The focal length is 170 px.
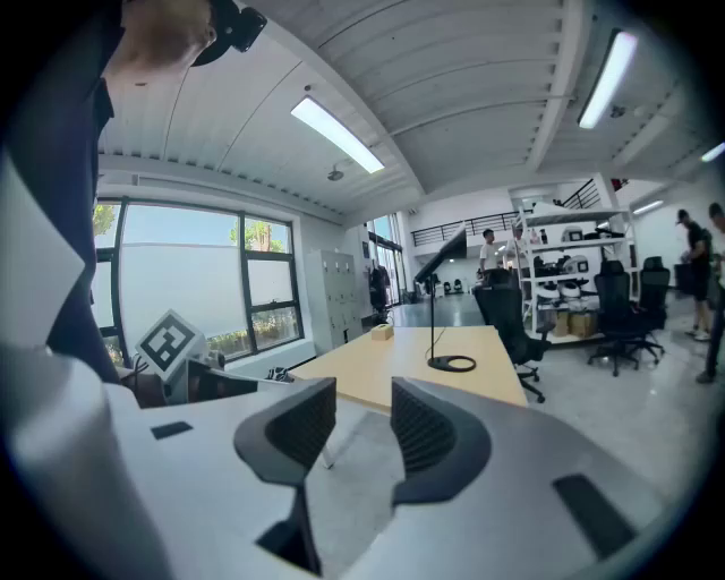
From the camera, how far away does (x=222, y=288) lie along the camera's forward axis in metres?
1.943

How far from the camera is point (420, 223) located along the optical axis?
5272 millimetres

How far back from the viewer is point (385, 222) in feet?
17.443

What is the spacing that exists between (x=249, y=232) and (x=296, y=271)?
0.995 meters

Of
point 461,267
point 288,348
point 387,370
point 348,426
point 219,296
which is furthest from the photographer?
point 461,267

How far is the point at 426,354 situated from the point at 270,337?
249.3 centimetres

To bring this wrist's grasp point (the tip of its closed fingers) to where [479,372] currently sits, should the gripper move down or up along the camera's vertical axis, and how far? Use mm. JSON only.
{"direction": "down", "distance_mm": 252}

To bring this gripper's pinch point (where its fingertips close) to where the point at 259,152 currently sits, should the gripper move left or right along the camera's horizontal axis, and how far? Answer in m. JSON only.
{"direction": "left", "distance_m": 1.177}

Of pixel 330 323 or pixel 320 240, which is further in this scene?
pixel 320 240

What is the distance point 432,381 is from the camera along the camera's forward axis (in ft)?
1.914

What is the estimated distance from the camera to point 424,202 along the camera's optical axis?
9.082ft

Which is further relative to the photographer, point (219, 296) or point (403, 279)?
point (403, 279)

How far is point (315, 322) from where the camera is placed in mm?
2694

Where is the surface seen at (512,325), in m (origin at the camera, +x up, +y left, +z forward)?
(-0.239, -1.135, 1.056)

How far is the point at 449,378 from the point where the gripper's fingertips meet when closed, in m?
0.631

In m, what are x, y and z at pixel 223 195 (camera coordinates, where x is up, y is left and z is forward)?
(1.290, 1.828, 1.659)

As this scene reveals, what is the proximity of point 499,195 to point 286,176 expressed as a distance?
6.201 metres

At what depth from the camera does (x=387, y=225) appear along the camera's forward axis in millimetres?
5357

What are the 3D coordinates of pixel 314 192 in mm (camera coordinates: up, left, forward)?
(1695, 826, 2512)

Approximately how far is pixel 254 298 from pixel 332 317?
1223mm

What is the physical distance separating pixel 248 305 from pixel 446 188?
3.672 metres

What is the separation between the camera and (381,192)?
2.781 m

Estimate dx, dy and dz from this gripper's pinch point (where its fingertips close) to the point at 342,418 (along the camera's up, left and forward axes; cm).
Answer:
(-104.0, 18.4, 119.8)

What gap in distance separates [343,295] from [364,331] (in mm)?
1030

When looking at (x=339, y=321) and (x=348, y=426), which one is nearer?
(x=348, y=426)

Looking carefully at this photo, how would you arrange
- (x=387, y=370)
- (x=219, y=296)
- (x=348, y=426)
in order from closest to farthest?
(x=387, y=370)
(x=348, y=426)
(x=219, y=296)

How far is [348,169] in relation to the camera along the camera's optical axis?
207.4cm
